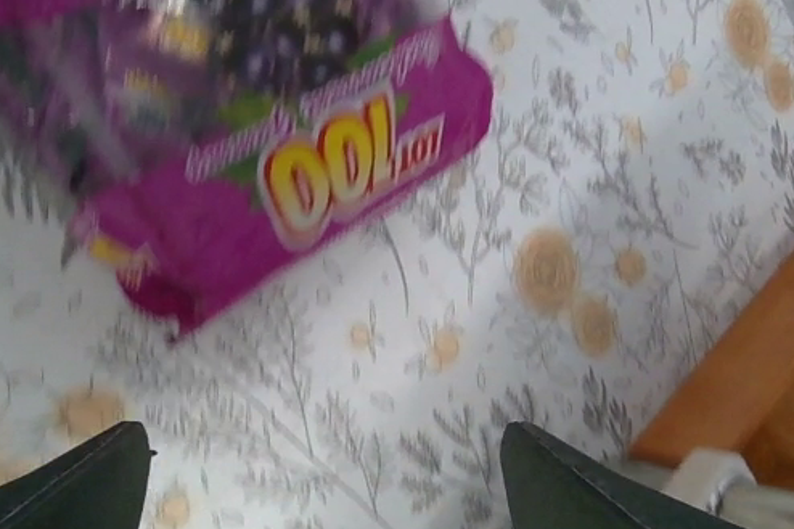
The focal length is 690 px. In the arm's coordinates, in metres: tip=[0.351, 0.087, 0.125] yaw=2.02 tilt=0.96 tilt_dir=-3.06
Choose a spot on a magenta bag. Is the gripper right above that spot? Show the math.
Magenta bag: pixel (241, 89)
Going straight down, the gripper lands at: (187, 392)
Offset right in the image ≈ -0.005 m (measured in the arm's xy plane; from this camera angle, the point appears right of the landing spot)
Offset up in the image ≈ 0.087 m
Image right, in the arm's axes = (cos(yaw), sin(yaw)) = (cos(2.02), sin(2.02)) = (-0.434, 0.901)
Image up, in the arm's axes = (-sin(yaw), cos(yaw)) = (-0.901, -0.434)
Move = offset right · image right + offset up · image up = -0.005 · (-0.434, 0.901) + 0.087 · (-0.901, -0.434) = (-0.076, -0.042) m
Target = tip + move = (0.351, 0.087) + (-0.076, -0.042) = (0.275, 0.045) m
Length of the move = √((-0.076)² + (-0.042)²) = 0.087 m
Lined up (within 0.02 m)? 0.087 ≥ 0.02, so no
